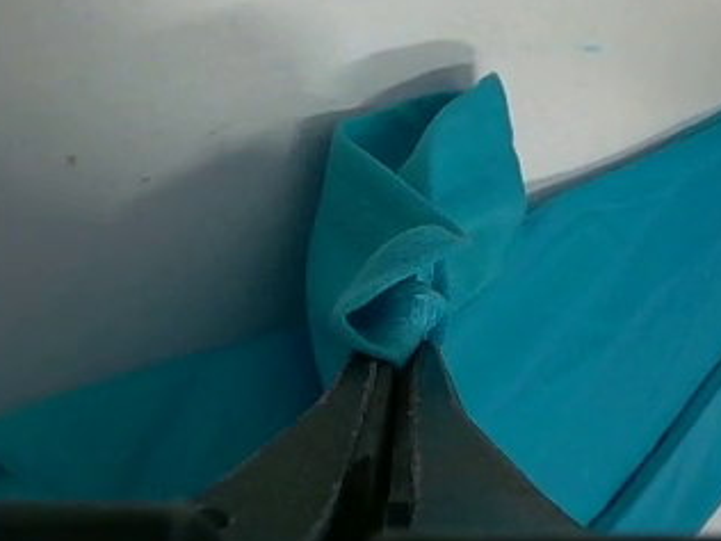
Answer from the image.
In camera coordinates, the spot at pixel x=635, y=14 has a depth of 30 cm.
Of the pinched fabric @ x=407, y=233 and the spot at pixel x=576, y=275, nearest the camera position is the pinched fabric @ x=407, y=233.
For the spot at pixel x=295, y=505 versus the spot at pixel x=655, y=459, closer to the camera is the spot at pixel x=295, y=505.
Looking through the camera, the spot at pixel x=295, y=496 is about 8 cm away.
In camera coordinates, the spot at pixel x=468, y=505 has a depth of 8 cm.
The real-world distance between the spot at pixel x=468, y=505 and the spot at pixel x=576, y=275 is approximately 25 cm.
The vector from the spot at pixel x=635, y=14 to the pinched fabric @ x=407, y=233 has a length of 19 cm.
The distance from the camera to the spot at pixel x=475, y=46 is 23 cm.
